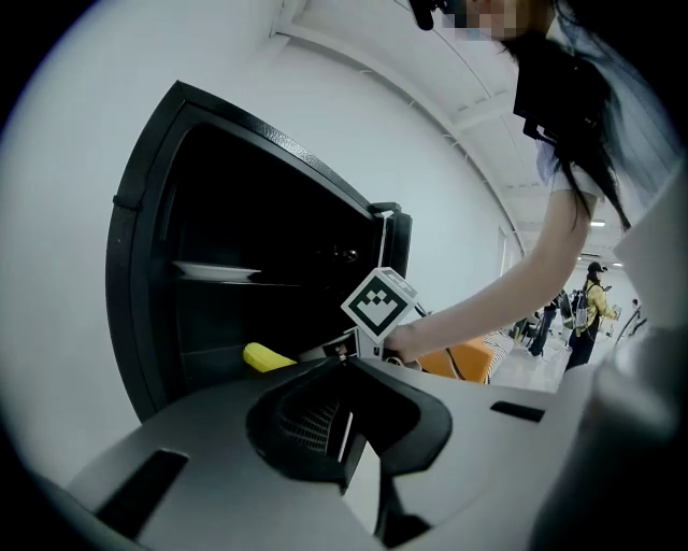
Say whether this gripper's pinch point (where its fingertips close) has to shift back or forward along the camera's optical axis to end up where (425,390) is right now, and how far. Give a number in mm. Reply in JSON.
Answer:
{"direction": "back", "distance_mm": 51}

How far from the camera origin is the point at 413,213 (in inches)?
49.11

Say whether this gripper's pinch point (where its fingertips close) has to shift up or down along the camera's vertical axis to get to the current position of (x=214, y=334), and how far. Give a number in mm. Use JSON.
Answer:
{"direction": "down", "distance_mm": 101}

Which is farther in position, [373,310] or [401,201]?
[401,201]

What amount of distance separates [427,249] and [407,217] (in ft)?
4.028

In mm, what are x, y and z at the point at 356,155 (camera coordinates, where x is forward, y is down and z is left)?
(963, -820, -80)

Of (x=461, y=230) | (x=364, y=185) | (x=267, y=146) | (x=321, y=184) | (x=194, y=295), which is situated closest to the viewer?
(x=267, y=146)

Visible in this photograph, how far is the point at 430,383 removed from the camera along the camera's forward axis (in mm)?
64

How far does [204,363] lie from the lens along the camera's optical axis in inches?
12.34

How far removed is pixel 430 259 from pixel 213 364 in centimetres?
161.8

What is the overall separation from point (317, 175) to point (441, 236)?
1.633m

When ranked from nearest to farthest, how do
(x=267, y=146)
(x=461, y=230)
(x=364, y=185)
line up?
1. (x=267, y=146)
2. (x=364, y=185)
3. (x=461, y=230)

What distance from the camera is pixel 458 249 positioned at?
1631mm

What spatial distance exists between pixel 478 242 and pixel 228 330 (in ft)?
9.045

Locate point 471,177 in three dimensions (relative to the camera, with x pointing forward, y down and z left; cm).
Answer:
(170.7, -136.3, -175.7)

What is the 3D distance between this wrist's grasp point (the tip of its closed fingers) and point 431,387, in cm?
5.9

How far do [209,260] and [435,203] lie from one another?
173.1 cm

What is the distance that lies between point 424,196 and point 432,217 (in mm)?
218

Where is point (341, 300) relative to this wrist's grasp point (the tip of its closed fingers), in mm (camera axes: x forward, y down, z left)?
(250, 4, 15)

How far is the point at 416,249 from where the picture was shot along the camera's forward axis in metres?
1.305

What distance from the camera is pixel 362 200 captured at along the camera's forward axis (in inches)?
10.84

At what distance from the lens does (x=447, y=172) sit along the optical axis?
1.443 m

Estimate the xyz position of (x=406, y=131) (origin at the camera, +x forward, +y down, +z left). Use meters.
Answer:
(1.144, -1.313, -0.569)

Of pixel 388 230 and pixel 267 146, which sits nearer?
pixel 267 146

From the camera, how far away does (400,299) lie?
0.568ft

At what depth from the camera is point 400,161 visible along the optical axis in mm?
1138
